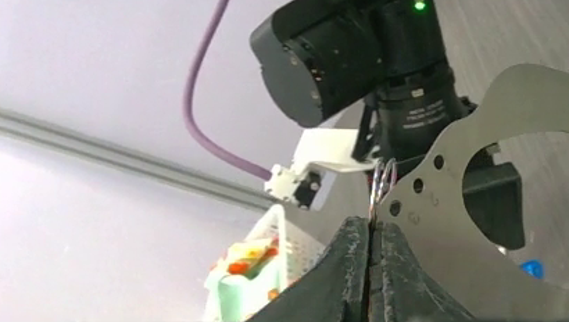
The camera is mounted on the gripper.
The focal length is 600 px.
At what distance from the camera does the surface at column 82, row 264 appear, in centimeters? The camera is 95.6 cm from the surface at column 82, row 264.
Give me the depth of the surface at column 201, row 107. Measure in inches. 41.0 in or so.
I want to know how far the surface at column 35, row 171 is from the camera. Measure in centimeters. 102.9 cm from the camera.
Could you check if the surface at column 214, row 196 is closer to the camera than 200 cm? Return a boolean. True
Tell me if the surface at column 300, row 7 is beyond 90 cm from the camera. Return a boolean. False
